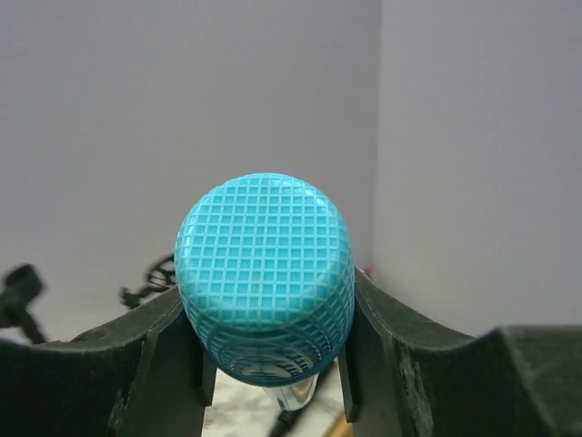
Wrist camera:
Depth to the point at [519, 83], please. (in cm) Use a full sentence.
From the viewpoint of this photo, the point at [519, 83] is 42.0 centimetres away.
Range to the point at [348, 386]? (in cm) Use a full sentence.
Seen from the camera, the point at [348, 386] lies at a depth of 10.4 centimetres.
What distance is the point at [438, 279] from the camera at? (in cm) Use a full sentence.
From where the picture was taken, the point at [438, 279] is about 64.3 centimetres away.
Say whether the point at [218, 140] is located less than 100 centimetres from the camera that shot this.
Yes.
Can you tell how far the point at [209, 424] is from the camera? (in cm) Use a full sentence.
From the lens, the point at [209, 424] is about 54.9 centimetres away.
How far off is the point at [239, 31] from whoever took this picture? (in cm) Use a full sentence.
The point at [239, 31] has a depth from the camera of 55.2 centimetres.
